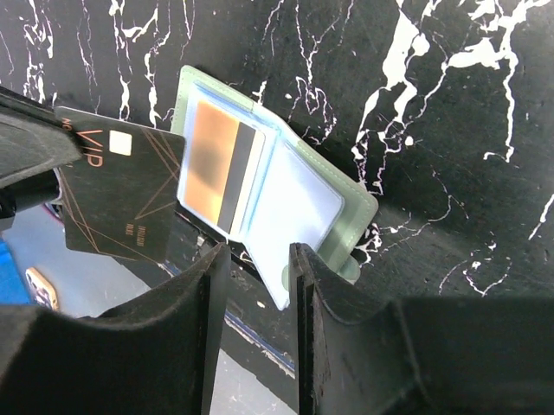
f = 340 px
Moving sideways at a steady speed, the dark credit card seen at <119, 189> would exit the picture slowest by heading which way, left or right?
Right

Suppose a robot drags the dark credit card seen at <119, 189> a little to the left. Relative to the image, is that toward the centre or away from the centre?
Away from the centre

